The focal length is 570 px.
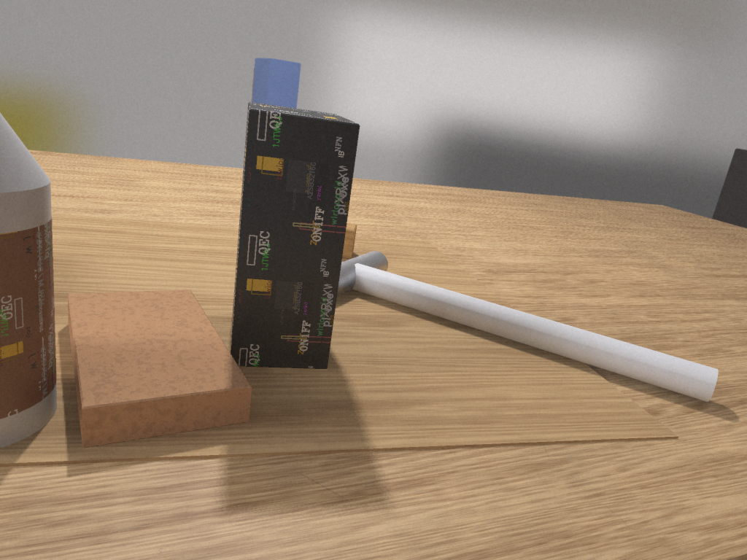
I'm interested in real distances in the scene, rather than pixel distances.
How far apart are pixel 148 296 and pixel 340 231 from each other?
0.487 ft

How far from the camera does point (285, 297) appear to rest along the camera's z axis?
13.92 inches

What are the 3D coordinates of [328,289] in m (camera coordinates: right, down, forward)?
(-0.028, 0.006, 0.358)

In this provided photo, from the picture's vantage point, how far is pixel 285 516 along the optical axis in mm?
246

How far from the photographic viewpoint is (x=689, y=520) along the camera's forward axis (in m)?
0.285

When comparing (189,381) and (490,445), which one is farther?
(490,445)

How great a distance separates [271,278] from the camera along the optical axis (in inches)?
13.69

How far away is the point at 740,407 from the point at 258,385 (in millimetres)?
349

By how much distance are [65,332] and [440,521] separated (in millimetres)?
270

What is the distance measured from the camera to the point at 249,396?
30.1cm

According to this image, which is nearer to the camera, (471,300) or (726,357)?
(471,300)

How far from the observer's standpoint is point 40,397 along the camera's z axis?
271 mm

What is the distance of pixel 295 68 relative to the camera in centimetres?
258.4

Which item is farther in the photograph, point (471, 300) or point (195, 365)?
point (471, 300)

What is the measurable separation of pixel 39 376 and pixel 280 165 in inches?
6.42

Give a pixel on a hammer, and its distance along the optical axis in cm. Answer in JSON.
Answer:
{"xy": [529, 328], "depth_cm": 45.4}

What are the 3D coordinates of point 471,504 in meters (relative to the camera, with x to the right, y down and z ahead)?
(0.047, 0.107, 0.272)

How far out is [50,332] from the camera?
0.893ft
